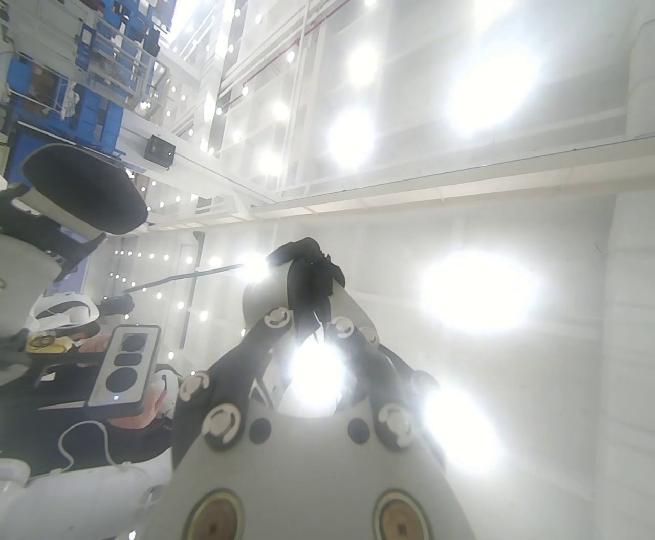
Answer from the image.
Question: Depth to the surface at x=533, y=226, please. In centimeters, please. Digits only.
Answer: 440

Question: Camera-to-surface at x=341, y=137 range? In centimeters, please. Digits only.
Answer: 705

Question: For this image, is the surface at x=554, y=346 less than 740 centimetres away from the camera? True or false?
Answer: True

Question: Which is farther away in this picture, the surface at x=421, y=107 or the surface at x=499, y=362?
Answer: surface at x=421, y=107

Question: The surface at x=538, y=252 vs the surface at x=460, y=159, which is nearer the lens?
Answer: surface at x=538, y=252

